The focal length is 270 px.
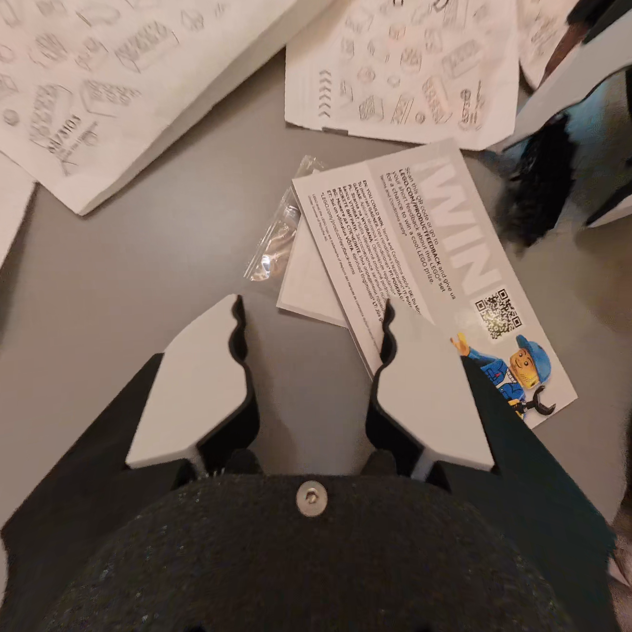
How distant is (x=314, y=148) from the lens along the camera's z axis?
172 mm

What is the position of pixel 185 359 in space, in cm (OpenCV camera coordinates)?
(-4.2, 1.4, 8.5)

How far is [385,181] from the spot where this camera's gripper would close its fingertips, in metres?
0.093

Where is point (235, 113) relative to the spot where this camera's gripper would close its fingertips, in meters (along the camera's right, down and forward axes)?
(-0.049, -0.117, 0.022)

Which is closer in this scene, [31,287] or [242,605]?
[242,605]

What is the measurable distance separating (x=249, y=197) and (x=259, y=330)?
0.081 meters

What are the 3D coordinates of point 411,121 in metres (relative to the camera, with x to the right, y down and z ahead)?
(0.067, -0.135, 0.184)

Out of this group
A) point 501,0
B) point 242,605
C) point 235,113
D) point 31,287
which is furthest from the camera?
point 501,0

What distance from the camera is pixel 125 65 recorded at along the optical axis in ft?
0.452

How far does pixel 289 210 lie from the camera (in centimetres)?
16.1

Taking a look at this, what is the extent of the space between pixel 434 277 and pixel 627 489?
0.197 metres

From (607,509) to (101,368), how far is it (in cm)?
32.0

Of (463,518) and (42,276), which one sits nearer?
(463,518)

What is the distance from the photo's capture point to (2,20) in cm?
12.8

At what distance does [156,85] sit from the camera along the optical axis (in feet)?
0.461

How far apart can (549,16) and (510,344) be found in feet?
0.849

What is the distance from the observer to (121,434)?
63 mm

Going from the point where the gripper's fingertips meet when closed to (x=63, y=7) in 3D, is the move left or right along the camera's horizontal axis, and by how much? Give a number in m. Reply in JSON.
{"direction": "left", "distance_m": 0.125}

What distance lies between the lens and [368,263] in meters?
0.162

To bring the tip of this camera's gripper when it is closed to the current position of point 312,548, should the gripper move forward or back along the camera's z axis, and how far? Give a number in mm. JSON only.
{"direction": "back", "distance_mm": 101}

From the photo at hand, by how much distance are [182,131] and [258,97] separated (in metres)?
0.054

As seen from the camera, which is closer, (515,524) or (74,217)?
(515,524)

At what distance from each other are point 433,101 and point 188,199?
0.588 feet

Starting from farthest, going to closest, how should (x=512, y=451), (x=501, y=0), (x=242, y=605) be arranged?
(x=501, y=0)
(x=512, y=451)
(x=242, y=605)

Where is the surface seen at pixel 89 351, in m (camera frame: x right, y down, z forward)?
(-0.113, 0.018, 0.132)

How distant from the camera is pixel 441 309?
0.170 meters

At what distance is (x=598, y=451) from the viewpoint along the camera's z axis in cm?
18.1
